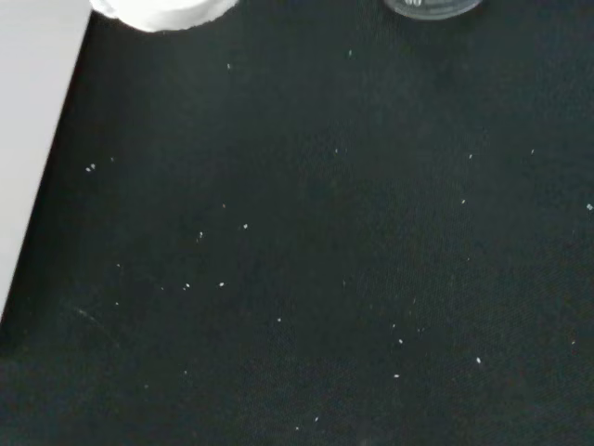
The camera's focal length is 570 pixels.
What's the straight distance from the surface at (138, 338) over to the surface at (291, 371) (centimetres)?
5.6

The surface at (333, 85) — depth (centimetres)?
20.8

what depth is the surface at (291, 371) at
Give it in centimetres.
18.7

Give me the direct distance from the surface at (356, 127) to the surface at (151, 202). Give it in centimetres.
8.1

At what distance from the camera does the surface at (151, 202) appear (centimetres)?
21.2

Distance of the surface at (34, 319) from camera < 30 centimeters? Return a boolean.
true

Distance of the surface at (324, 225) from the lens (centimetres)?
19.7

